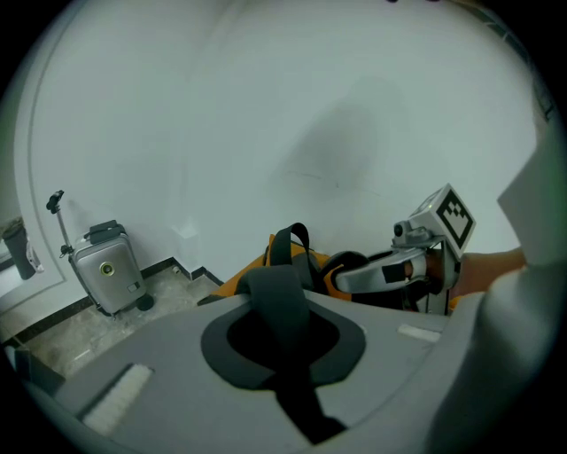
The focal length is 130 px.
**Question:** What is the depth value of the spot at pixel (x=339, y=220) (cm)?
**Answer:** 50.6

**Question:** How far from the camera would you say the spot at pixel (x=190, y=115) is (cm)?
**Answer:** 65.3

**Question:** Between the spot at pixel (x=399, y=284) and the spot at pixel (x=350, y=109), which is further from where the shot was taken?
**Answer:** spot at pixel (x=350, y=109)

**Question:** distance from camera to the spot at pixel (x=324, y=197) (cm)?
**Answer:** 50.6

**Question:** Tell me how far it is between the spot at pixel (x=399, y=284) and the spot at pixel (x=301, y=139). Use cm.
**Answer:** 55.1

